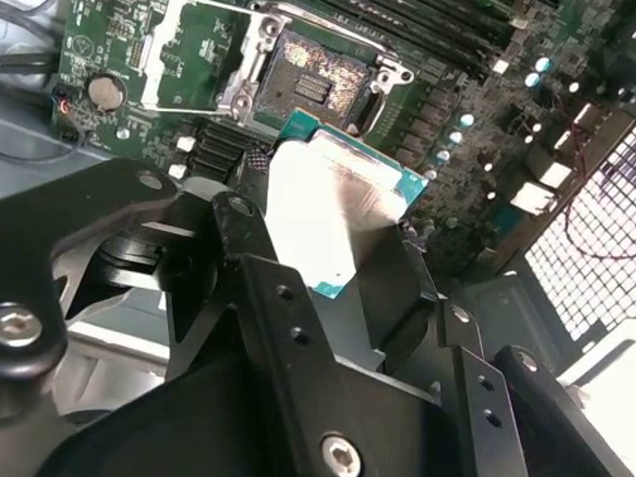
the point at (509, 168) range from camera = 32.8cm
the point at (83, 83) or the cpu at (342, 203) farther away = the point at (83, 83)
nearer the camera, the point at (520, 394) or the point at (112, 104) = the point at (520, 394)
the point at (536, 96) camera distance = 30.3cm
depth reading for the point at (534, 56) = 28.9cm
